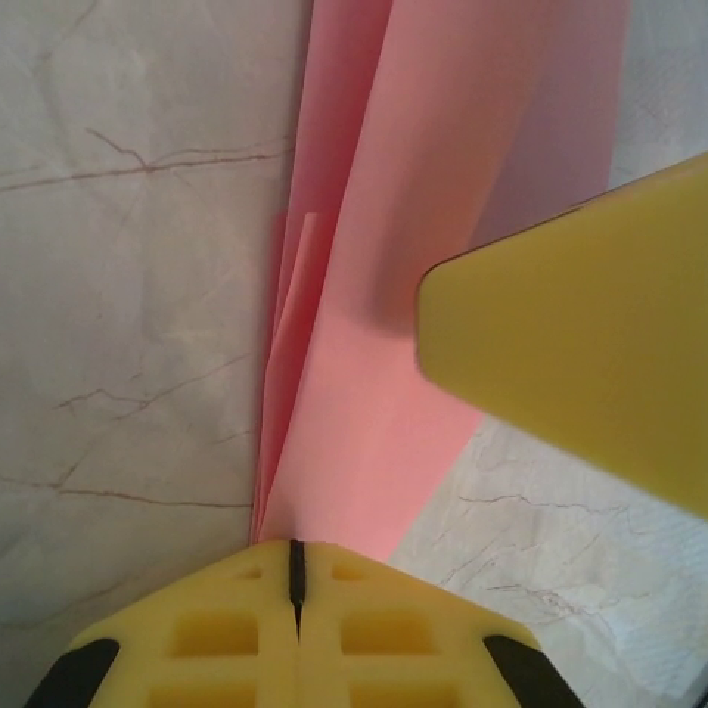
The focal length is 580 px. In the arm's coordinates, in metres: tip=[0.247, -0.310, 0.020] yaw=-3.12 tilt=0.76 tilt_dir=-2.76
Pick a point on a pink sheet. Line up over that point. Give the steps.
Pink sheet: pixel (457, 118)
Going straight down, the gripper lands at: (282, 564)
Gap right in the image ≈ 0.039 m
Gap up in the image ≈ 0.073 m
Image right, in the arm's axes = (cos(yaw), sin(yaw)) = (cos(-3.12), sin(-3.12)) = (-1.000, -0.022)
Image up, in the arm's axes = (-sin(yaw), cos(yaw)) = (0.022, -1.000)
Move = gap right * image right + gap up * image up = 0.039 * (-1.000, -0.022) + 0.073 * (0.022, -1.000) = (-0.037, -0.074) m
New position = tip + move = (0.247, -0.310) + (-0.037, -0.074) = (0.210, -0.384) m
Length of the move = sqrt((-0.037)^2 + (-0.074)^2) = 0.083 m
Lined up to begin with (within 0.02 m)? 0.083 >= 0.02, so no
